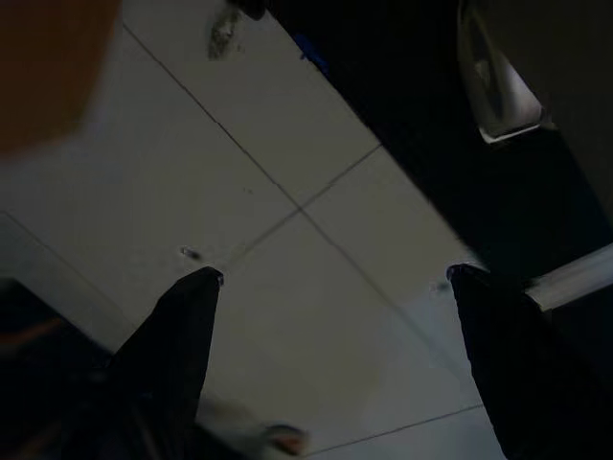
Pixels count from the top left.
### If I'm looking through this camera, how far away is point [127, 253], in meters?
approximately 0.852 meters

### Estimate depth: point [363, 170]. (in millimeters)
approximately 632 millimeters

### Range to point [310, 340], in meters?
approximately 0.841 meters

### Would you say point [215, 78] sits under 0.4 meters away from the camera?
nope

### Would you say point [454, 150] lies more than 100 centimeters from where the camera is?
nope

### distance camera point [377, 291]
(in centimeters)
approximately 75.2 centimeters

